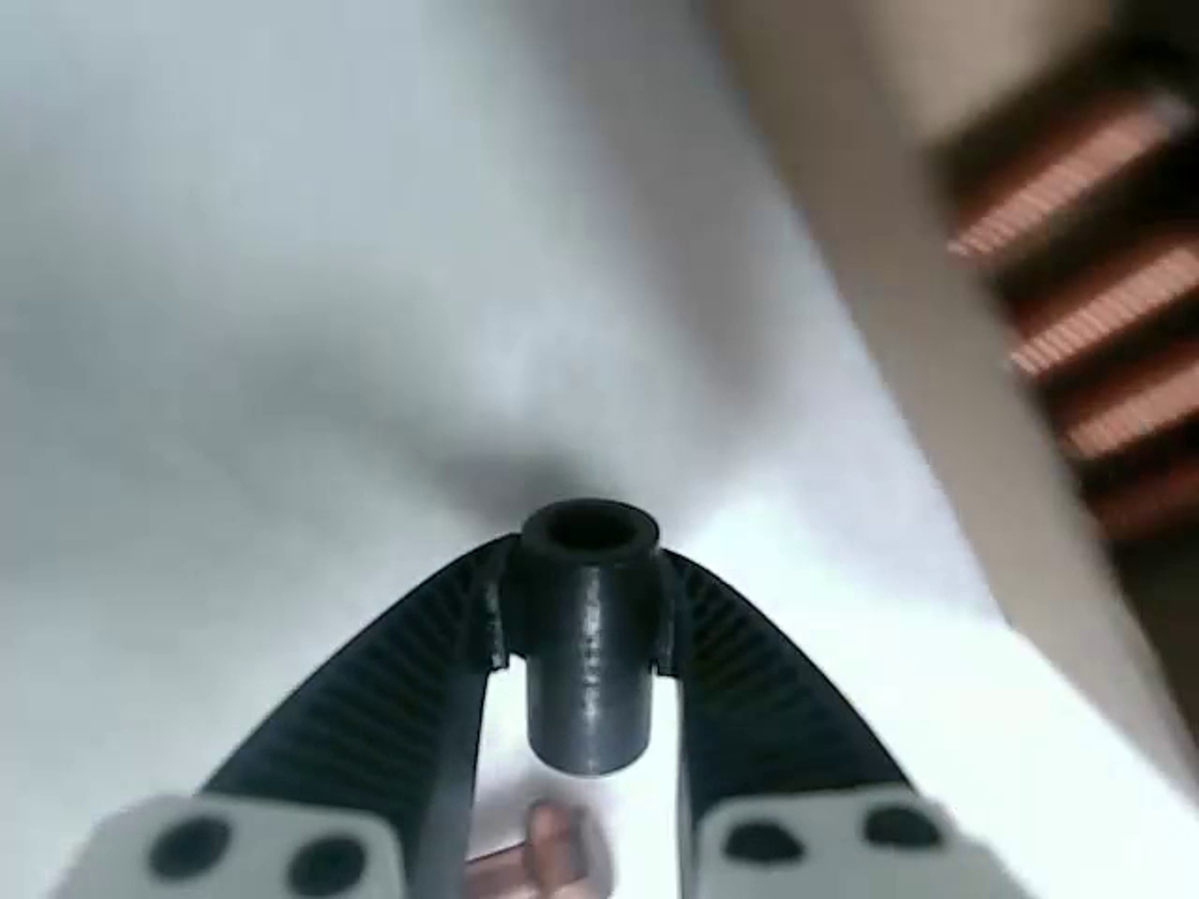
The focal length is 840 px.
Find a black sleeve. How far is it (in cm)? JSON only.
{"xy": [591, 656], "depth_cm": 11.3}
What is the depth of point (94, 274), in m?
0.115
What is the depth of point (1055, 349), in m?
0.123
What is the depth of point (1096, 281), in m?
0.119
